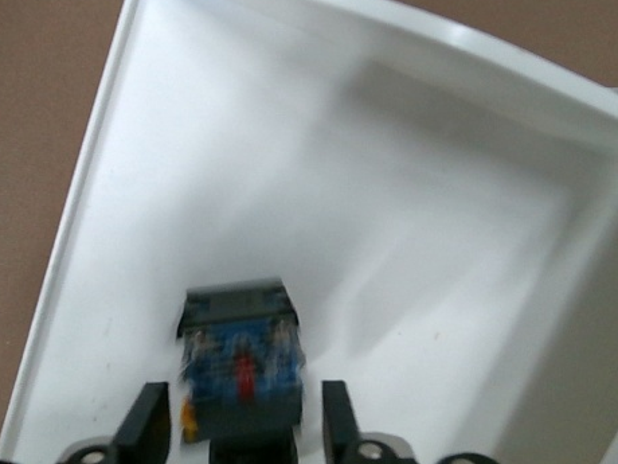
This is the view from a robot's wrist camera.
### is the button at (242, 357) further away than 200 millimetres from cam
nope

### What's the depth of the drawer at (411, 205) in this frame? I need it in millimeters. Just the number.
213

### Can you tell how far the spot at (476, 135) is from the camera? I need it in millimeters. Just the number.
200

### From the camera's point of view, is the spot at (104, 61) or the spot at (325, 420) farther away?
spot at (104, 61)

### As seen in the photo, which lies farther from the camera: the spot at (294, 242) or the spot at (102, 213)?
spot at (294, 242)

### Find the distance between the spot at (87, 305) and the camera. I need it in millimeters. Just the number.
190

### Need depth of the spot at (239, 266) from the camera. I need it in millimeters. Just the number.
205

